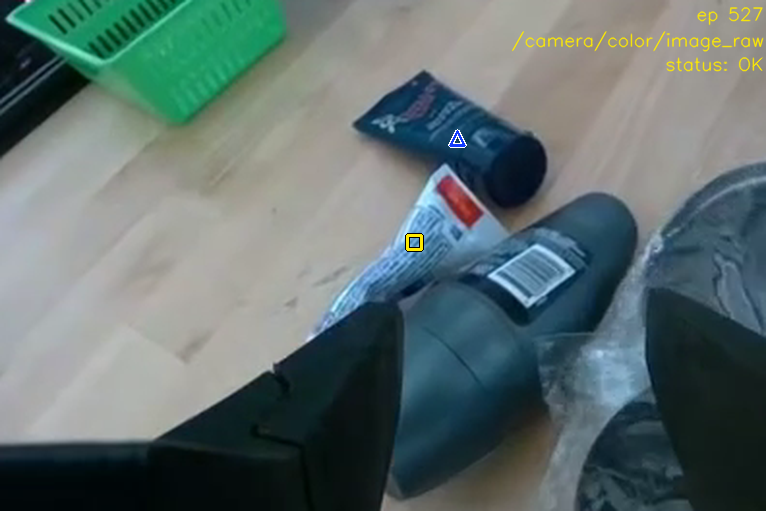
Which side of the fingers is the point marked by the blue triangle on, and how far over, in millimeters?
left: 12
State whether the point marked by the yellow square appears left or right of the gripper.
left
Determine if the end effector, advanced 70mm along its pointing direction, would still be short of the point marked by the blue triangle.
Yes
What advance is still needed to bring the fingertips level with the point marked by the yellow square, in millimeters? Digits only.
100
